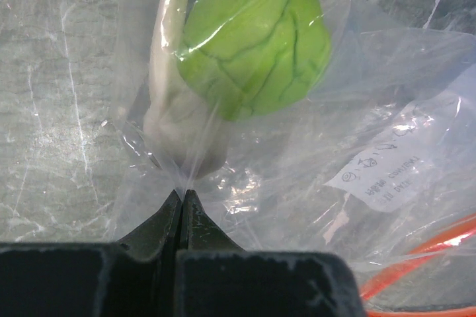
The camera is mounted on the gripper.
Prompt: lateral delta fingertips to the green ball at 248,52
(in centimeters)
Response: 3.3 cm right

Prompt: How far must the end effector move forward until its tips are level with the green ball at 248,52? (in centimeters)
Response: 6.0 cm

